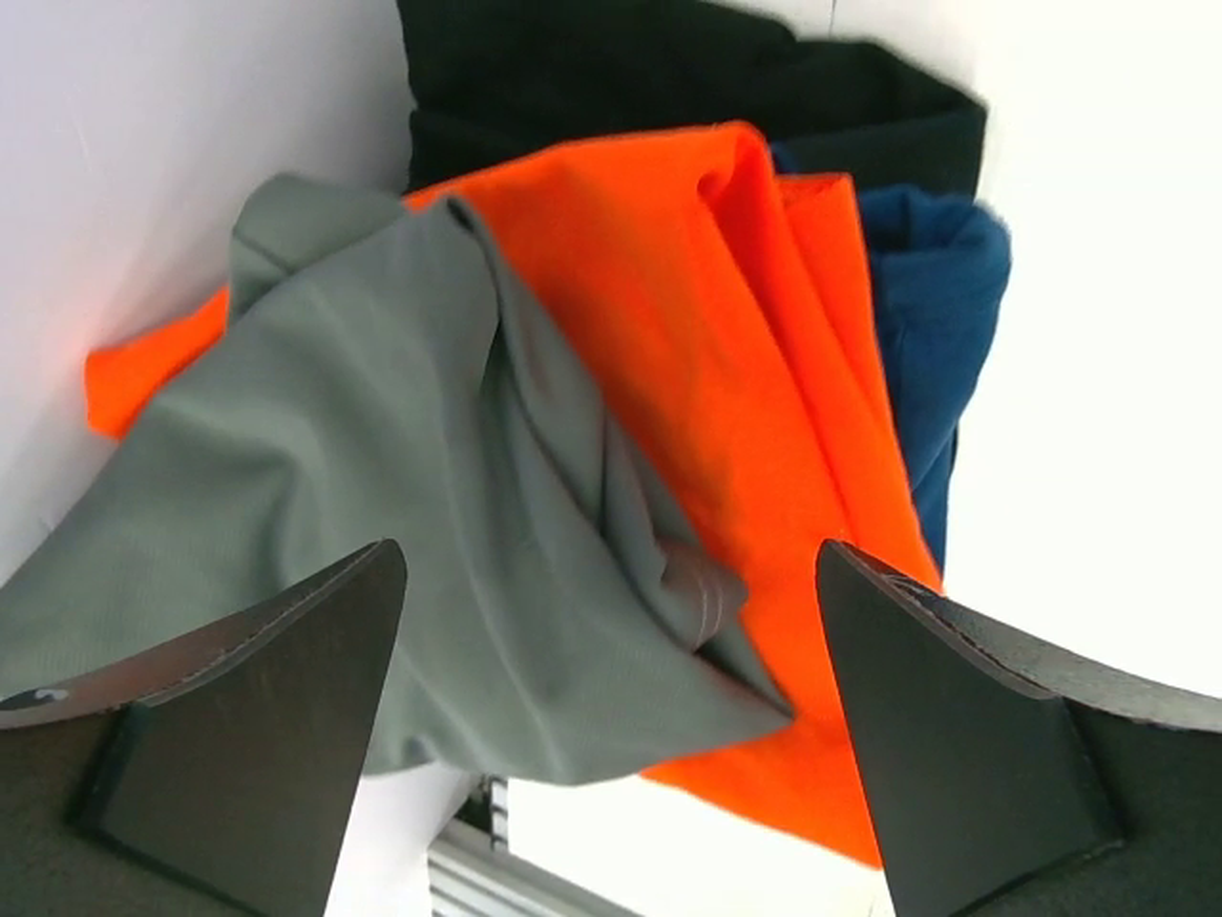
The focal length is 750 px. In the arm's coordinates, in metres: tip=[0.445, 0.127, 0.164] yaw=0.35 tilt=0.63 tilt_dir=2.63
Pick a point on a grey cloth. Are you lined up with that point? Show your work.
Grey cloth: pixel (388, 392)
Where the gripper would land if lowered straight down: (700, 457)
Gap right in the image ≈ -0.076 m
Gap up in the image ≈ 0.016 m
Image right, in the arm's axes = (cos(yaw), sin(yaw)) = (cos(0.35), sin(0.35)) = (0.939, 0.343)
Image up, in the arm's axes = (-sin(yaw), cos(yaw)) = (-0.343, 0.939)
Move = gap right × image right + gap up × image up = -0.076 × (0.939, 0.343) + 0.016 × (-0.343, 0.939) = (-0.077, -0.011) m
New position = tip + move = (0.445, 0.127) + (-0.077, -0.011) = (0.368, 0.116) m
Length of the move = √((-0.077)² + (-0.011)²) = 0.078 m
Lined up (within 0.02 m)? 0.078 ≥ 0.02, so no
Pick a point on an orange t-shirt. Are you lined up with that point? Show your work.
Orange t-shirt: pixel (701, 277)
Where the gripper would land if lowered straight down: (700, 457)
Gap right in the image ≈ 0.000 m
Gap up in the image ≈ 0.047 m
Image right, in the arm's axes = (cos(yaw), sin(yaw)) = (cos(0.35), sin(0.35)) = (0.939, 0.343)
Image up, in the arm's axes = (-sin(yaw), cos(yaw)) = (-0.343, 0.939)
Move = gap right × image right + gap up × image up = 0.000 × (0.939, 0.343) + 0.047 × (-0.343, 0.939) = (-0.016, 0.044) m
New position = tip + move = (0.445, 0.127) + (-0.016, 0.044) = (0.429, 0.171) m
Length of the move = √((-0.016)² + 0.044²) = 0.047 m
Lined up (within 0.02 m)? 0.047 ≥ 0.02, so no
